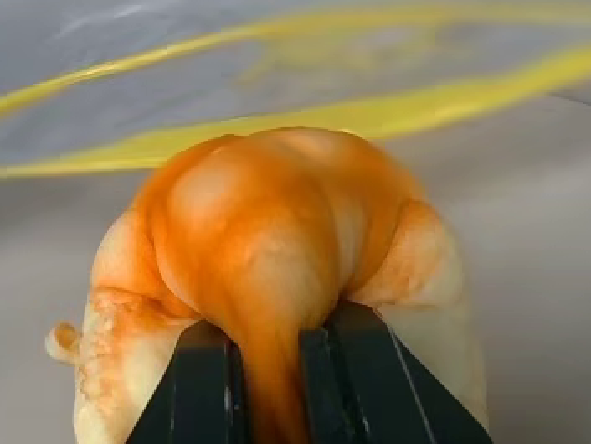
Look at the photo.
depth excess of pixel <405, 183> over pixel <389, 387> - 38 millimeters
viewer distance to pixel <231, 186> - 88 millimeters
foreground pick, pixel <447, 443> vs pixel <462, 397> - pixel <447, 443>
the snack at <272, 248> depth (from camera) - 81 millimeters
